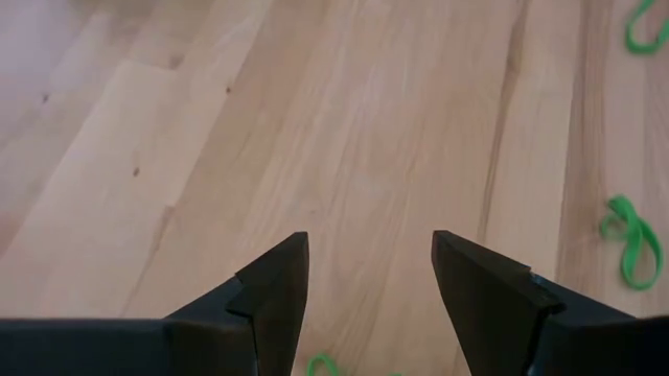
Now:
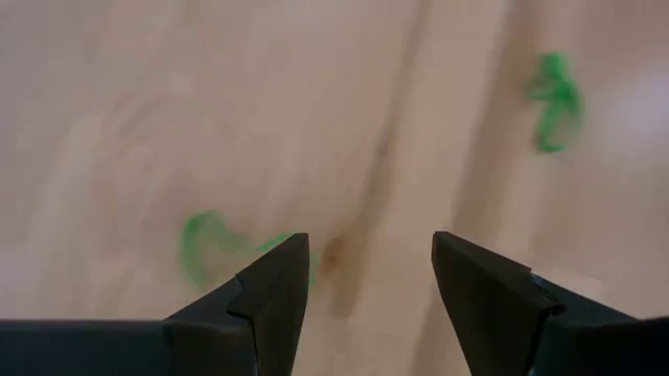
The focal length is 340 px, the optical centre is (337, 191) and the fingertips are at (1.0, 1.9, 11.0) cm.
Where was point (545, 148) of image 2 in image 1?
[632, 286]
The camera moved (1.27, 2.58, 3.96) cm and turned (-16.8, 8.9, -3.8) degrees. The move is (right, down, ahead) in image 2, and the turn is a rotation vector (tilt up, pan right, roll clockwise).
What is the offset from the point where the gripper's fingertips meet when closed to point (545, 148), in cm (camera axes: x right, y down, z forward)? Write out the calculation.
Same point in image 1: (632, 286)
Lens distortion: small
Without the rotation = (632, 286) rotated by (16.8, -8.9, 3.8) degrees = (538, 194)
Shift in y = 194 − 148 = 46 px
Pixels from centre = 194 − 191 = 3 px
Depth = (focal length × move down − pixels from centre × move ahead) / shift = (340 × 2.58 − 3 × 3.96) / 46 = (877.2 − 11.88) / 46 = 865.32 / 46 = 18.8 cm
Right of the camera = (x − centre x) × depth / focal length = (545 − 337) × 18.8 / 340 = 11.5 cm
Down from the camera = (y − centre y) × depth / focal length = (148 − 191) × 18.8 / 340 = -2.4 cm
From the fingertips = (right, down, depth) − fingertips = (11.5, -2.4, 18.8) − (1.0, 1.9, 11.0) = (10.5, -4.3, 7.8) cm
Is that point where the fingertips would close? no
